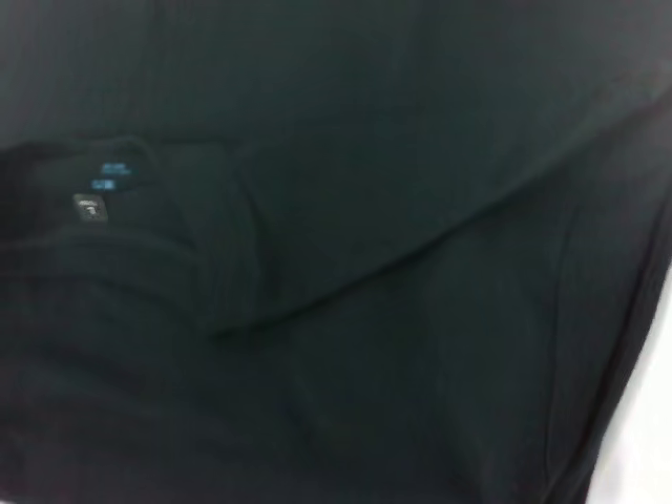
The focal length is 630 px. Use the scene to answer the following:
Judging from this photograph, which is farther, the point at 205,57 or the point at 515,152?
the point at 205,57

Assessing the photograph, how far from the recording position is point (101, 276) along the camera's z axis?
318 mm

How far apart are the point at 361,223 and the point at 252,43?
127mm

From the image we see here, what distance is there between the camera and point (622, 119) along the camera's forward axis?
239mm

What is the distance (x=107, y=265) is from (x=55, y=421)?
0.252 feet

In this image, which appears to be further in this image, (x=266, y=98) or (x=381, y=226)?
(x=266, y=98)

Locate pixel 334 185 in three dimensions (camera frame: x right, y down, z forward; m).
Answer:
(-0.004, -0.030, 0.281)

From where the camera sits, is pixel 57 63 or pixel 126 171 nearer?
pixel 126 171

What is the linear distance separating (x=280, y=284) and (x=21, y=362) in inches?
5.74

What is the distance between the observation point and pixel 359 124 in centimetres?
28.7

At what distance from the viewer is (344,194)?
10.93 inches

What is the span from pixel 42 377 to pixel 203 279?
0.096m

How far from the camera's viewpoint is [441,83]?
27.7 centimetres

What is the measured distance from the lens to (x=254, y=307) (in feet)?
0.902

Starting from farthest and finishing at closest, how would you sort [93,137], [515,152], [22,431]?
[93,137], [22,431], [515,152]

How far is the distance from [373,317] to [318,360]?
0.028 meters

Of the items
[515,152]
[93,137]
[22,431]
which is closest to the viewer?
[515,152]

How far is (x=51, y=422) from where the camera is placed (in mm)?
299

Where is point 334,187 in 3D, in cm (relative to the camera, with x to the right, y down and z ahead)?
(-0.3, -2.9, 28.1)

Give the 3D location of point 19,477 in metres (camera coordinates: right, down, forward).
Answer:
(-0.149, 0.104, 0.296)

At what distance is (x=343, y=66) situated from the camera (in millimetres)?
302

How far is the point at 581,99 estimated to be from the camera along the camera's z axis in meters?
0.248
